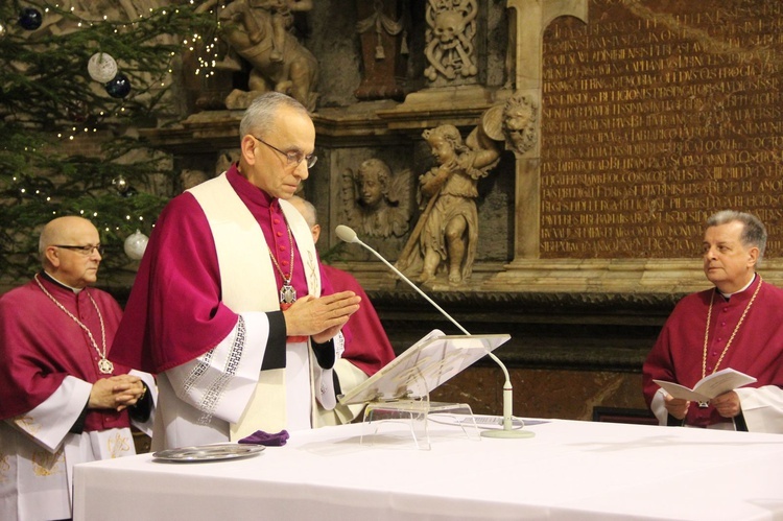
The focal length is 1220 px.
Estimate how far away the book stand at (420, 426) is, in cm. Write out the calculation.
Edges: (362, 423), (477, 423)
Real size ≈ 34.6 cm
Size in the image = 477 − 362 = 115 px
Distance = focal length × real size / size in the image = 1220 × 34.6 / 115 = 367.1 cm
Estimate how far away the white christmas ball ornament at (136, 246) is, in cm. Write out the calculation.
Edges: (137, 229), (137, 260)
Real size ≈ 17.1 cm
Size in the image = 260 − 229 = 31 px
Distance = focal length × real size / size in the image = 1220 × 17.1 / 31 = 673.0 cm
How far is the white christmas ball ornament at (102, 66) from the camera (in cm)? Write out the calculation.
Edges: (102, 52), (102, 84)
Real size ≈ 17.5 cm
Size in the image = 84 − 52 = 32 px
Distance = focal length × real size / size in the image = 1220 × 17.5 / 32 = 667.2 cm
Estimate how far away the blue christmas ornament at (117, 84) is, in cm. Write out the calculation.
Edges: (108, 95), (127, 76)
Real size ≈ 14.8 cm
Size in the image = √((127 − 108)² + (95 − 76)²) = 27 px
Distance = focal length × real size / size in the image = 1220 × 14.8 / 27 = 668.7 cm
